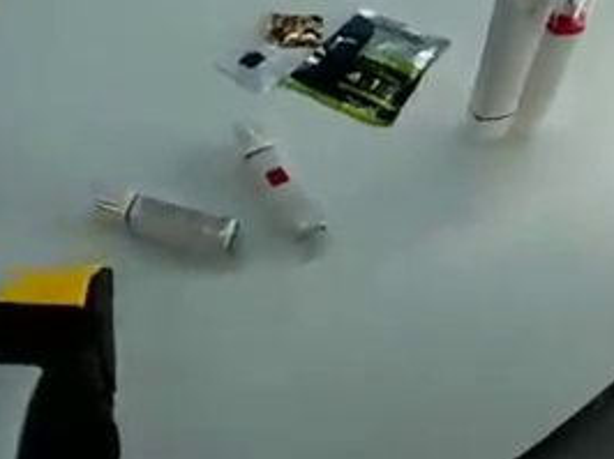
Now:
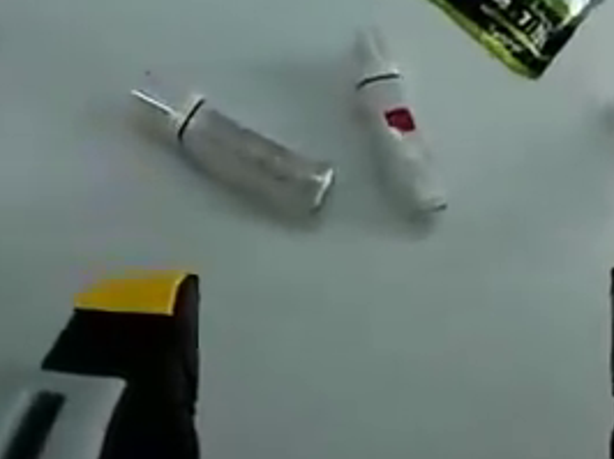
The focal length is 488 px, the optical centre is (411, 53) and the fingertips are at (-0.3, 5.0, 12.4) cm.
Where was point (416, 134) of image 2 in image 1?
[291, 184]
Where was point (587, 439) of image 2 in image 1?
[494, 396]
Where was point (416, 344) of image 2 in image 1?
[326, 338]
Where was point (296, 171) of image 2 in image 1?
[209, 227]
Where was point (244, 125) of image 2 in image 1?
[168, 202]
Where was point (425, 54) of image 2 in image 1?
[297, 129]
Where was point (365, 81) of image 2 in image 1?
[249, 155]
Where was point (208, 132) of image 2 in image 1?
[144, 214]
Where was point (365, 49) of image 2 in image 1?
[245, 133]
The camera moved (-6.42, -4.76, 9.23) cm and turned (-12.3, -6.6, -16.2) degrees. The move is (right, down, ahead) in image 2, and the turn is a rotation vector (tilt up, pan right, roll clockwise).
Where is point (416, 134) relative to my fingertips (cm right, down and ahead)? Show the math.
Same point in image 1: (291, 184)
Lens distortion: small
Corrected for the turn = (291, 184) rotated by (12.3, 6.6, 16.2) degrees = (335, 47)
Shift in y = 47 − 134 = -87 px
Pixels from centre = 47 − 53 = -6 px
Depth = (focal length × move down − pixels from centre × move ahead) ÷ shift = (488 × (-4.76) − (-6) × 9.23) ÷ (-87) = (-2322.88 − (-55.38)) ÷ (-87) = -2267.5 ÷ (-87) = 26.1 cm
Right of the camera = (x − centre x) × depth ÷ focal length = (416 − 411) × 26.1 ÷ 488 = 0.3 cm
Down from the camera = (y − centre y) × depth ÷ focal length = (134 − 53) × 26.1 ÷ 488 = 4.3 cm
Offset = (right, down, depth) − fingertips = (0.3, 4.3, 26.1) − (-0.3, 5.0, 12.4) = (0.6, -0.7, 13.7) cm
Between the fingers? no
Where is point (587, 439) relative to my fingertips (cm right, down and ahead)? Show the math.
Same point in image 1: (494, 396)
Lens distortion: too large to triangulate
Depth ≈ 20.4 cm
Right of the camera ≈ 10.3 cm
Down from the camera ≈ 22.6 cm
Offset = (right, down, depth) − fingertips = (10.3, 22.6, 20.4) − (-0.3, 5.0, 12.4) = (10.6, 17.6, 8.0) cm
Between the fingers? no
